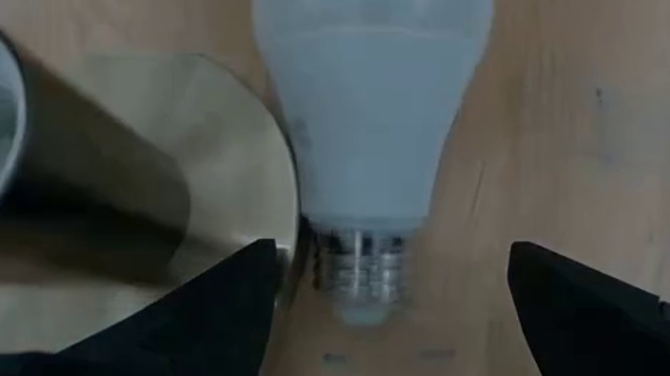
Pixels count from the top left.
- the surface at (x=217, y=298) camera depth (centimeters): 7.7
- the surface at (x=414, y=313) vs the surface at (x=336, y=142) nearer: surface at (x=336, y=142)
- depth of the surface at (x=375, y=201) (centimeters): 10.7
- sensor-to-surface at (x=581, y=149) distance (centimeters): 14.0
